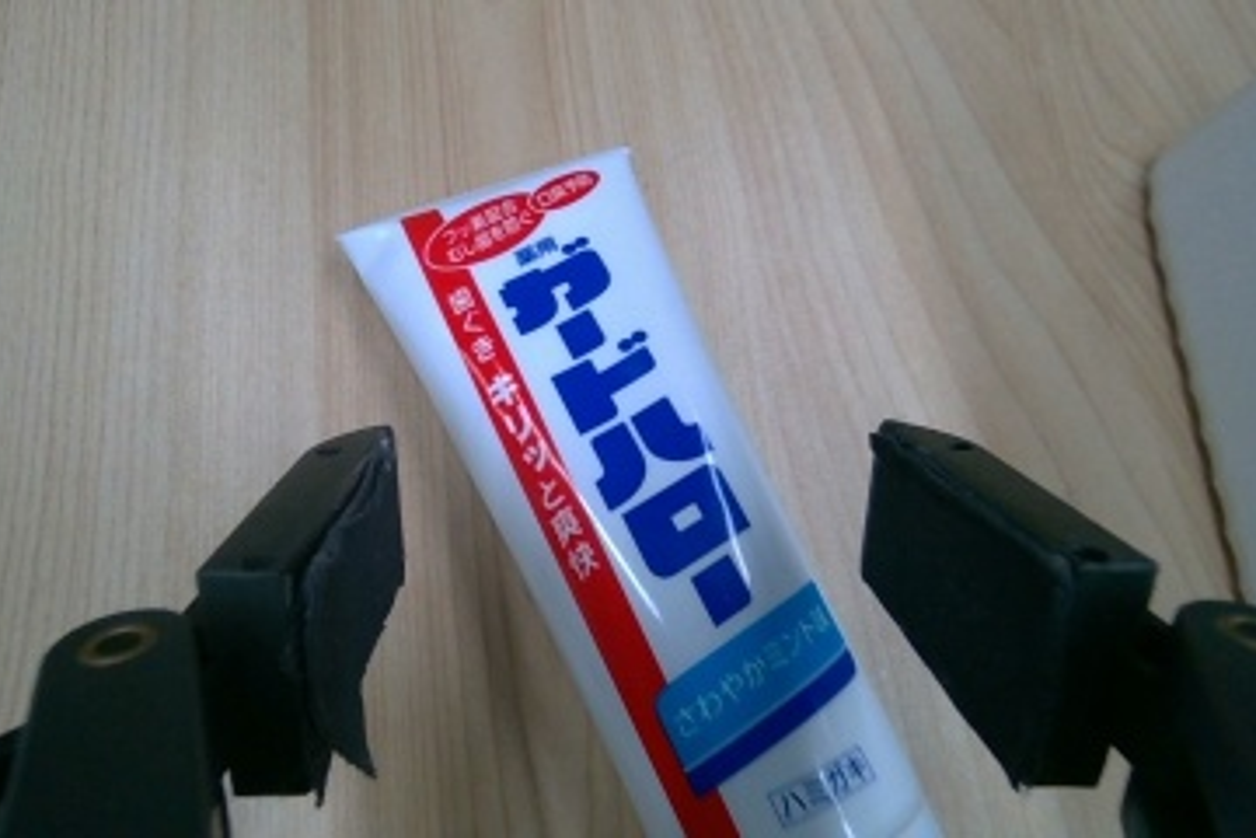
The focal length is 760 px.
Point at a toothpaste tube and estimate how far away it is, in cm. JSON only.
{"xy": [619, 525], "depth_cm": 11.3}
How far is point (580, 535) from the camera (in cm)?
11.4
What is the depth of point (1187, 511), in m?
0.161
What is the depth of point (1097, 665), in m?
0.067
